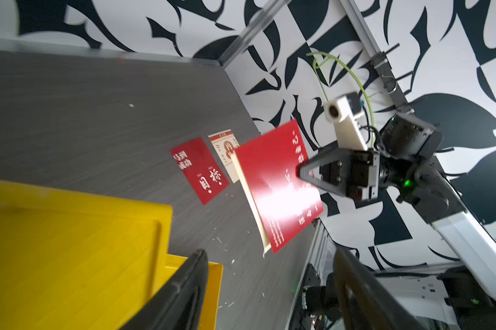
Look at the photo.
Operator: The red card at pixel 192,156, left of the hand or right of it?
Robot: left
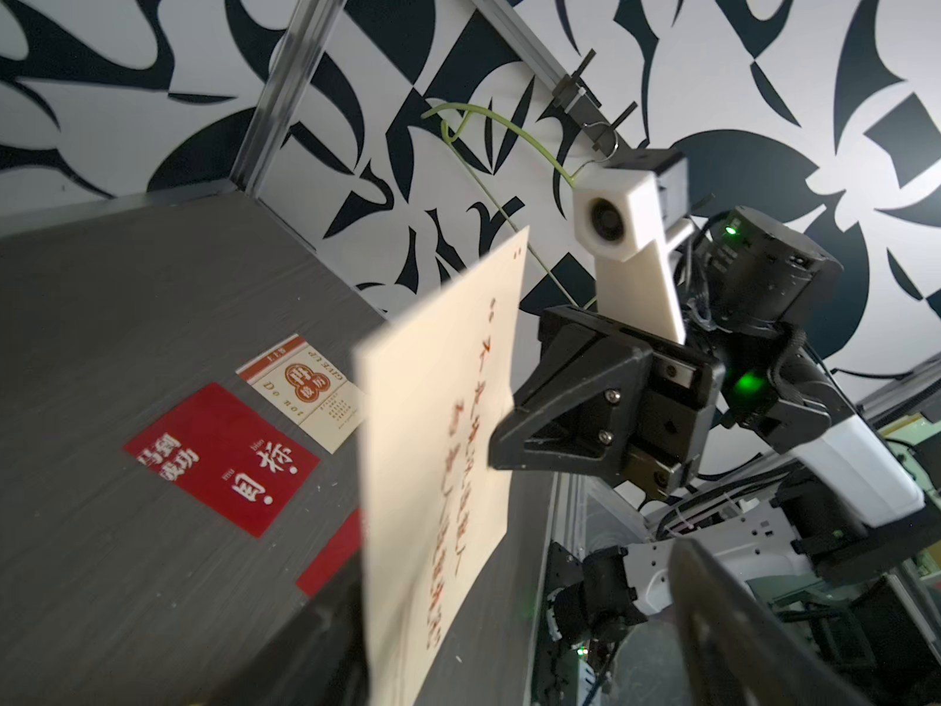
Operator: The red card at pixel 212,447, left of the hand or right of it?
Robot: left
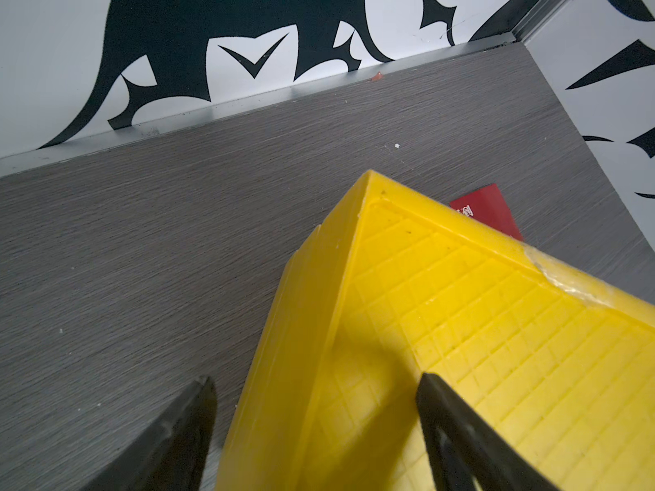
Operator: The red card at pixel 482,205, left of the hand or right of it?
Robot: right
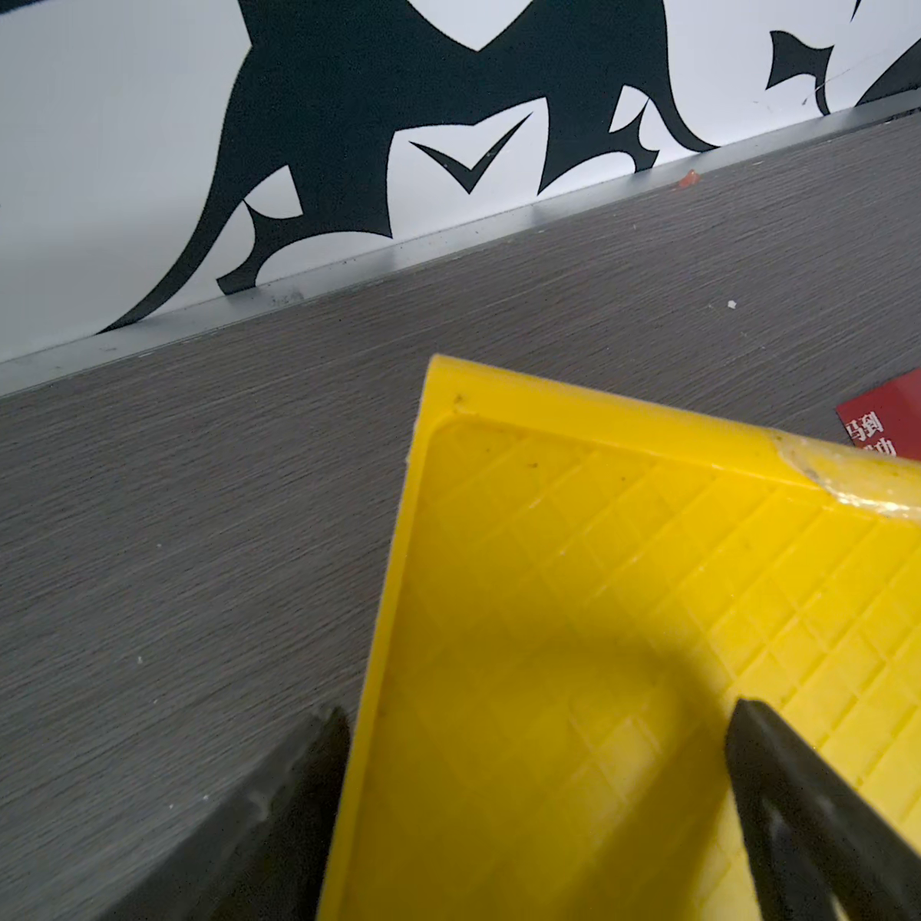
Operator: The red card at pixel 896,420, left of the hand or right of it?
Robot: right
